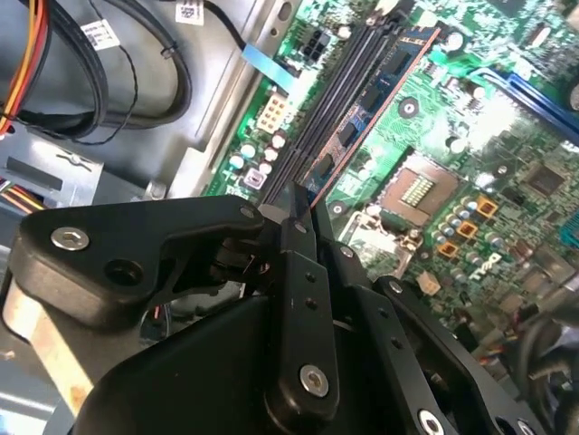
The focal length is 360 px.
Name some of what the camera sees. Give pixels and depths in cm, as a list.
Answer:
- ram [365, 101]: 14.8 cm

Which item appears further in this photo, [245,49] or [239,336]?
[245,49]

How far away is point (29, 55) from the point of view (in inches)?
5.88

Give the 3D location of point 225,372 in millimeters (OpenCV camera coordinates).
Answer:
(-11, 28, 65)

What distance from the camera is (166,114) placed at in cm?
21.3

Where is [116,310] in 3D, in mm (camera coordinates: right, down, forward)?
(-31, 17, 64)

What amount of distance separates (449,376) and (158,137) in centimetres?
20.3

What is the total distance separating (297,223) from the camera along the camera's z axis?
12.6 centimetres

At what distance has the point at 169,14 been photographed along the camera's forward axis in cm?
18.8

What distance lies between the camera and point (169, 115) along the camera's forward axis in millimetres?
213

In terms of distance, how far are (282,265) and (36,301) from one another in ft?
0.18

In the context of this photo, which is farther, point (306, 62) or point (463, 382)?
point (306, 62)

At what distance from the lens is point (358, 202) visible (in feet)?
0.76

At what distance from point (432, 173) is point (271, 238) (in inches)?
5.70

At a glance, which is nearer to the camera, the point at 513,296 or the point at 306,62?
the point at 306,62

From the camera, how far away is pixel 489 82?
0.19 meters

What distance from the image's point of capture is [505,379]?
0.791ft

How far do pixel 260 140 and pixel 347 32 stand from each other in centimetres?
7.3
